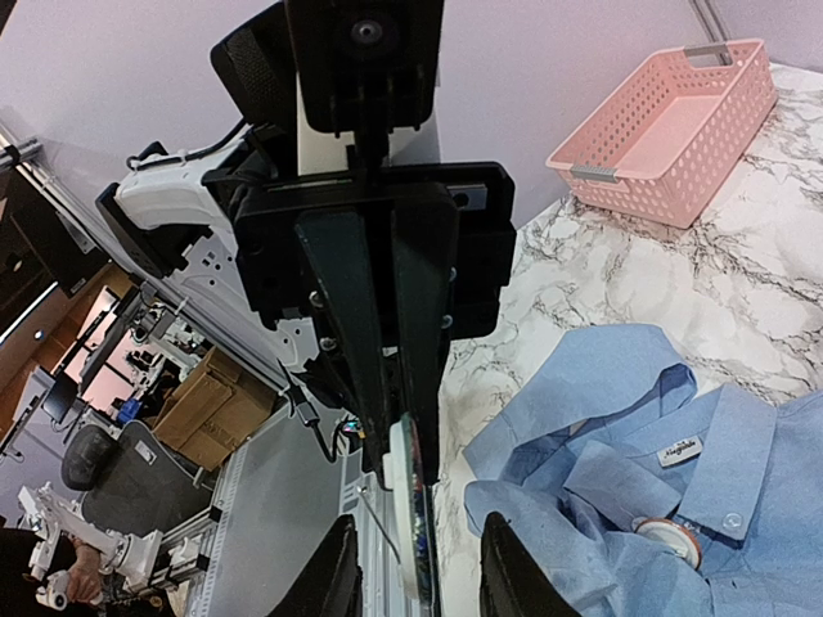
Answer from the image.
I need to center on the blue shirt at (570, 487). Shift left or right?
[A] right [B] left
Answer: A
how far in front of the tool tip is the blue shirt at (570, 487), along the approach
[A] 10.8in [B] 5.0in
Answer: B
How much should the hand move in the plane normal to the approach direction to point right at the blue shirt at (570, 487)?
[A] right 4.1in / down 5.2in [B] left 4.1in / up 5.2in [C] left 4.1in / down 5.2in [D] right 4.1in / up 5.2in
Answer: A
